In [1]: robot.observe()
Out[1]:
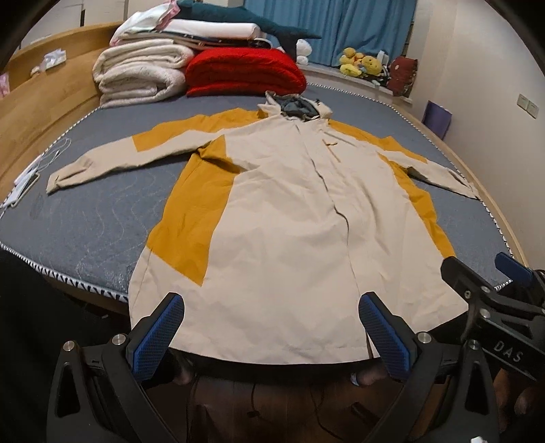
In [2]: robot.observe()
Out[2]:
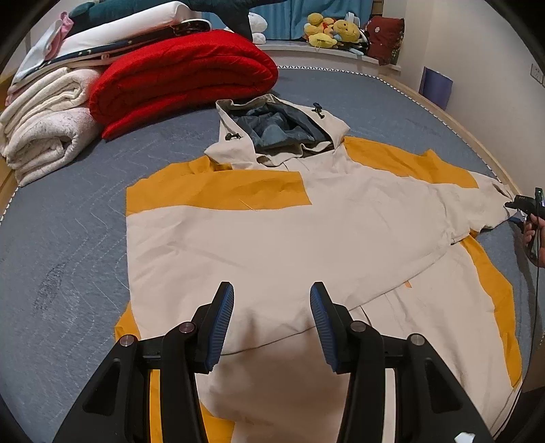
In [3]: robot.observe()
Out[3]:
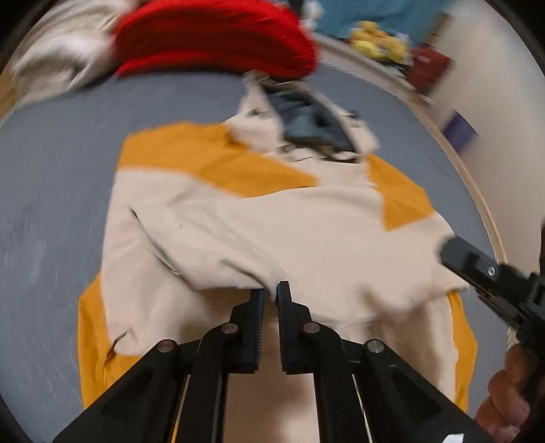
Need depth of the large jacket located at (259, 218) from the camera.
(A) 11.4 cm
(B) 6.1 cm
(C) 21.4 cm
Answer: (C) 21.4 cm
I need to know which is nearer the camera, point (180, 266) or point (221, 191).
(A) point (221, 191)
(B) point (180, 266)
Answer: (B) point (180, 266)
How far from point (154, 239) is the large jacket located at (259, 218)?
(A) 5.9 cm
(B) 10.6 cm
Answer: (B) 10.6 cm
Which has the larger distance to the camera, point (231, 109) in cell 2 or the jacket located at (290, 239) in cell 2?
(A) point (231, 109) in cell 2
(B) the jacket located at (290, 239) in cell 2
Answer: (A) point (231, 109) in cell 2
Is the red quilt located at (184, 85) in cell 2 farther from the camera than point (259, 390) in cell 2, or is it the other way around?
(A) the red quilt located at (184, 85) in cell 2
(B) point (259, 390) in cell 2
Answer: (A) the red quilt located at (184, 85) in cell 2
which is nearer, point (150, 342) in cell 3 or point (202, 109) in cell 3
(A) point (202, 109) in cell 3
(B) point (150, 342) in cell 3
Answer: (B) point (150, 342) in cell 3
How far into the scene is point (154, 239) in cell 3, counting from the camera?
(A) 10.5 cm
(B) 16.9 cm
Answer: (B) 16.9 cm
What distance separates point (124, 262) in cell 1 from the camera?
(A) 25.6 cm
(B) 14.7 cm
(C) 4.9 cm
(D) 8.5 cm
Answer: (A) 25.6 cm
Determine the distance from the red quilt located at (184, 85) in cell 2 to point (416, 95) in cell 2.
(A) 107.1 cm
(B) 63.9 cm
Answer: (A) 107.1 cm
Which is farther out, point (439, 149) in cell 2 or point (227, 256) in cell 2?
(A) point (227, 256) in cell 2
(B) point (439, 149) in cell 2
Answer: (B) point (439, 149) in cell 2
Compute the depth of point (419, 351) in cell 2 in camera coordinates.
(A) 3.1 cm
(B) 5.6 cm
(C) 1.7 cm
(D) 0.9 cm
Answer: (B) 5.6 cm
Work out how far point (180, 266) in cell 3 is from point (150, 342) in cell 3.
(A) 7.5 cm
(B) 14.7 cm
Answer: (A) 7.5 cm
